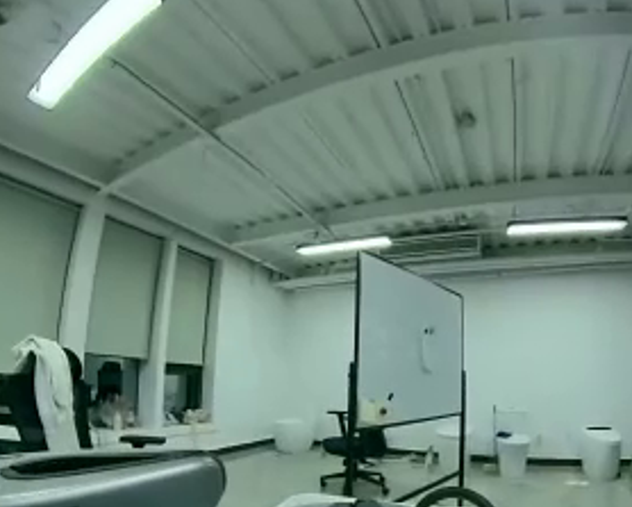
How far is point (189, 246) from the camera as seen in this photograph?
4.291m

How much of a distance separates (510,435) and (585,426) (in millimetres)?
970

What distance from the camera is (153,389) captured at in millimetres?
3568

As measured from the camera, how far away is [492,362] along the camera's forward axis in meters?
3.771

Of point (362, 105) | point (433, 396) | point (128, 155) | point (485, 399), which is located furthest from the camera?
point (485, 399)

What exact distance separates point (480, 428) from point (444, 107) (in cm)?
356.3

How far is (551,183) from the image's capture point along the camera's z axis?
9.059 ft

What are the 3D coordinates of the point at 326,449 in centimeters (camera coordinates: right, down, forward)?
(6.8, 187.5, 296.5)

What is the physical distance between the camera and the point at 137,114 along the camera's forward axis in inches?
100.20

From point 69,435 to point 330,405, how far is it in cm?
359.9

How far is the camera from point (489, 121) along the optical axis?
2.347 meters

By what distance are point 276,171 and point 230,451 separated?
3.450 meters

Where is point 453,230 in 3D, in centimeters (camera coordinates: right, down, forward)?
(155.3, -30.3, 380.1)

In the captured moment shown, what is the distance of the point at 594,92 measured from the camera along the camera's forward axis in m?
1.842

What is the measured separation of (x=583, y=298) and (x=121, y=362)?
5594mm

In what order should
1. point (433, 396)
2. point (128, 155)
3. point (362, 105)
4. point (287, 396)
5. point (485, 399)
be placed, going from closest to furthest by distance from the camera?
point (433, 396) < point (362, 105) < point (128, 155) < point (485, 399) < point (287, 396)

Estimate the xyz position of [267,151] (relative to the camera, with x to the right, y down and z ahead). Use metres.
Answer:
(-0.413, -0.867, 2.976)

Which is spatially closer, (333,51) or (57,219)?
(333,51)

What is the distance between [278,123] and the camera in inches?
104.62

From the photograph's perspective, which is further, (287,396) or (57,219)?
(287,396)

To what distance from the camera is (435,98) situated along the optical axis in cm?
226.0

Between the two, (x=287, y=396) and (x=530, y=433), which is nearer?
(x=530, y=433)

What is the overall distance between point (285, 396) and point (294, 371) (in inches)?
16.45
